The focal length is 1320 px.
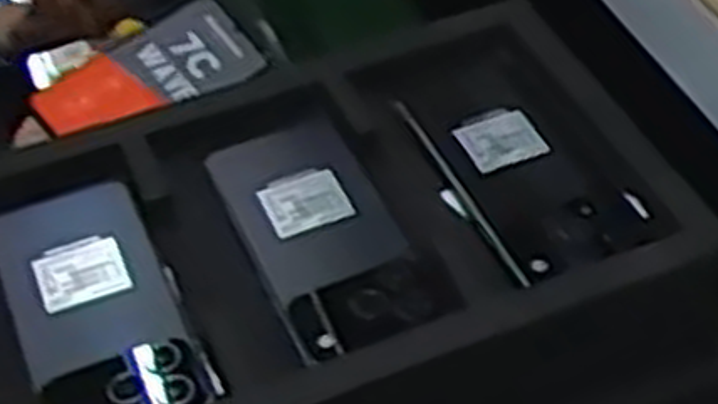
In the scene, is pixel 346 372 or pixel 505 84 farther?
pixel 505 84

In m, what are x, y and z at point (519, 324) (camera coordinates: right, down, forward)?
(0.073, 0.056, 0.606)

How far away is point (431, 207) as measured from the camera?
2.190ft

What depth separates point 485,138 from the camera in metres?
0.697

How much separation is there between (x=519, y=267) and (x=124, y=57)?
0.377 meters

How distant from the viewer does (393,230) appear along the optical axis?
653mm

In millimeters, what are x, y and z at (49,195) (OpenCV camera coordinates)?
(-156, -4, 674)

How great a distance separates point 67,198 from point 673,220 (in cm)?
30.0

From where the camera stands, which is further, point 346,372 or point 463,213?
point 463,213

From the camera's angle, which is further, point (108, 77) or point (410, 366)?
point (108, 77)

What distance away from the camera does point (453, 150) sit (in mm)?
690

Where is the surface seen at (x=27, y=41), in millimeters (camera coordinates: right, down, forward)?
(-253, -123, 1017)

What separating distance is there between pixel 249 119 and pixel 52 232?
11.7 cm

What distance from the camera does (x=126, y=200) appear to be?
669 millimetres

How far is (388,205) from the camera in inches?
26.19

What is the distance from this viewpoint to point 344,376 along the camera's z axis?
582mm

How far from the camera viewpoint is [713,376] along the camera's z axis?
685mm

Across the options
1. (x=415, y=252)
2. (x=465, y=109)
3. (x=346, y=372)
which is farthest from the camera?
(x=465, y=109)

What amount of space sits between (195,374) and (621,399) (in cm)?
21.9

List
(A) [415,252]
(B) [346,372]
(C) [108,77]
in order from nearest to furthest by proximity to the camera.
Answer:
(B) [346,372] → (A) [415,252] → (C) [108,77]

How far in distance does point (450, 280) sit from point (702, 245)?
121 mm

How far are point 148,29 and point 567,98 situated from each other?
33.3 centimetres

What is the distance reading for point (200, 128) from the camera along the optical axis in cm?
69.3
